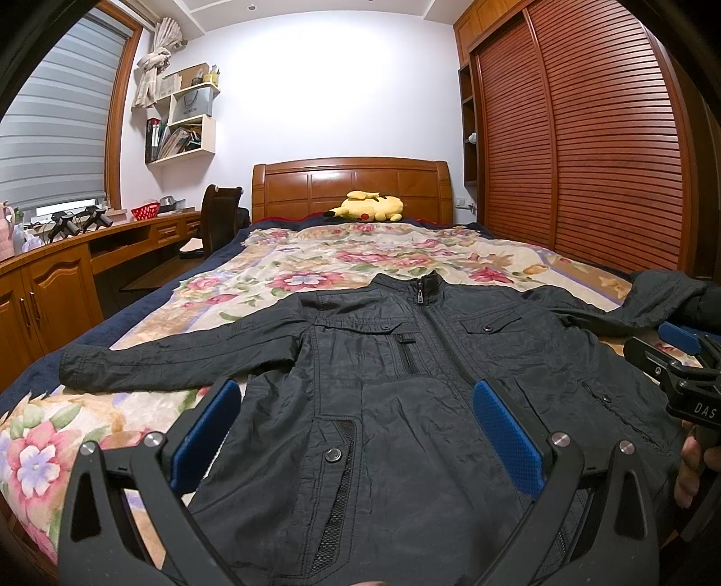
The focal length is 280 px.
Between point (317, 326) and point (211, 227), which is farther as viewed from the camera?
point (211, 227)

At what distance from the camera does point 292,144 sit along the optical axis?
5.762 ft

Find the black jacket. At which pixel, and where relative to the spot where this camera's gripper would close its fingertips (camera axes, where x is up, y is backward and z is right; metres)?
(383, 383), offset (-0.058, -0.168, 0.028)

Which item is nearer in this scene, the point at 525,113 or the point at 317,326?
the point at 317,326

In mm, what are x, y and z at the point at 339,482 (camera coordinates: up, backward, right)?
(-134, -171, -13)

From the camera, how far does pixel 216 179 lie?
1.778 m

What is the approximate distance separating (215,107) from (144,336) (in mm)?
2065

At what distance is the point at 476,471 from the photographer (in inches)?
6.32

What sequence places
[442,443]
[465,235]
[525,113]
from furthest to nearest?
[465,235] > [525,113] > [442,443]

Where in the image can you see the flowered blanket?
[316,253]

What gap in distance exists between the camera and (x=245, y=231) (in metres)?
1.543

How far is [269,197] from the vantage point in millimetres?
1785

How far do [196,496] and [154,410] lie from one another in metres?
0.167

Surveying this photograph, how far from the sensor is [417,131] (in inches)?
70.57

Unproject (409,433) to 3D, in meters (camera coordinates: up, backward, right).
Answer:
(-0.114, -0.215, 0.044)

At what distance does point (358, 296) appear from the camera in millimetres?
553

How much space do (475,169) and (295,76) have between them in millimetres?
1551

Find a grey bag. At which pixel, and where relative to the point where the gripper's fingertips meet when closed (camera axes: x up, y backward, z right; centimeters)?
[192,106], offset (144.7, -124.8, -121.4)

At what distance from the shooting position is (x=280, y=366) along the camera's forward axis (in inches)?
13.16

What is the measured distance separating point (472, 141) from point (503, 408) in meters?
2.004
